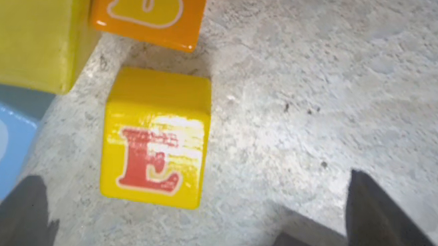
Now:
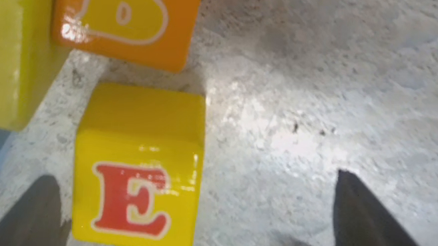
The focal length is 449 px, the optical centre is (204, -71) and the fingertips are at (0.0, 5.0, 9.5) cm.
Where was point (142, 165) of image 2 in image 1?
[160, 130]
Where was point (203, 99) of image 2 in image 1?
[209, 81]
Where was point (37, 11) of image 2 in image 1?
out of view
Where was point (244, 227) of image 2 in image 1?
[243, 197]
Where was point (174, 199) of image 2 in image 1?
[185, 161]
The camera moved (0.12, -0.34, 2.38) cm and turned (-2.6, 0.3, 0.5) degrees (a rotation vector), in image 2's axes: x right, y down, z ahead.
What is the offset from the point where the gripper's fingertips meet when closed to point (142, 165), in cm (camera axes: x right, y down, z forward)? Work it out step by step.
In image 1: (160, 130)
Lens distortion: small
With the camera's turn undone = (160, 130) rotated by (2.6, -0.3, -0.5) degrees = (160, 106)
Disparity in y = 106 - 165 = -59 px
Pixels from centre = 106 - (-71) = 177 px
Depth = (focal length × move down - pixels from centre × move ahead) / disparity = (449 × (-0.34) - 177 × 2.38) / (-59) = (-152.66 - 421.26) / (-59) = -573.92 / (-59) = 9.7 cm
Right of the camera ≈ -1.3 cm
Down from the camera ≈ 4.8 cm
Offset = (right, down, depth) - fingertips = (-1.3, 4.8, 9.7) - (0.0, 5.0, 9.5) = (-1.3, -0.2, 0.2) cm
If I closed now, would that point be between the fingertips? yes
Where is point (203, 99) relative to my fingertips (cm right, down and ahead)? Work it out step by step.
In image 1: (209, 81)
Lens distortion: small
With the camera's turn undone = (209, 81) rotated by (2.6, -0.3, -0.5) degrees = (208, 59)
Disparity in y = 59 - 99 = -40 px
Pixels from centre = 59 - (-71) = 130 px
Depth = (focal length × move down - pixels from centre × move ahead) / disparity = (449 × (-0.34) - 130 × 2.38) / (-40) = (-152.66 - 309.4) / (-40) = -462.06 / (-40) = 11.6 cm
Right of the camera ≈ 0.0 cm
Down from the camera ≈ 4.1 cm
Offset = (right, down, depth) - fingertips = (0.0, 4.1, 11.6) - (0.0, 5.0, 9.5) = (0.0, -0.9, 2.1) cm
If I closed now, would that point be between the fingertips? no
